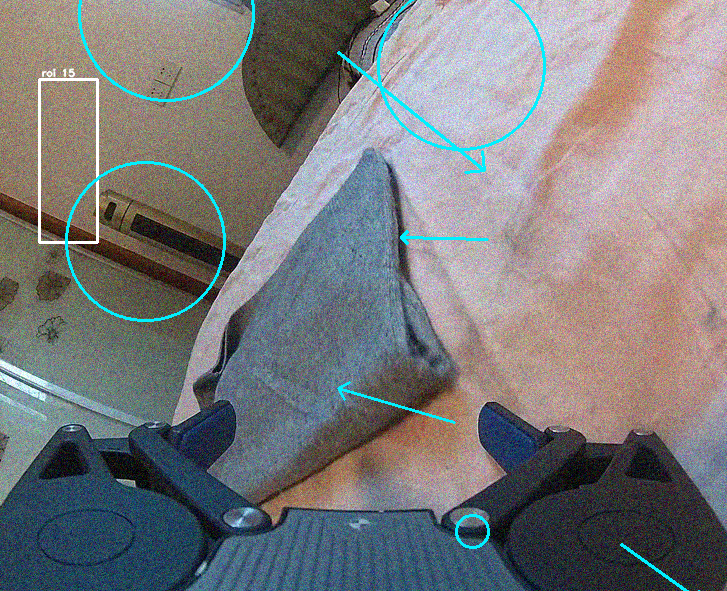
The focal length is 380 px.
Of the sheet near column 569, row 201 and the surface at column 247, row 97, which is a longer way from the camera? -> the surface at column 247, row 97
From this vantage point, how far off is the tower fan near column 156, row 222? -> 120.1 centimeters
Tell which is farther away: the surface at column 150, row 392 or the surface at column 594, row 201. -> the surface at column 150, row 392
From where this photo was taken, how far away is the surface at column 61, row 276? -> 118.7 centimeters
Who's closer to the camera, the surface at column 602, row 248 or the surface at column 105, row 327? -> the surface at column 602, row 248
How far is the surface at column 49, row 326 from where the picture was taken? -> 100.8 centimeters
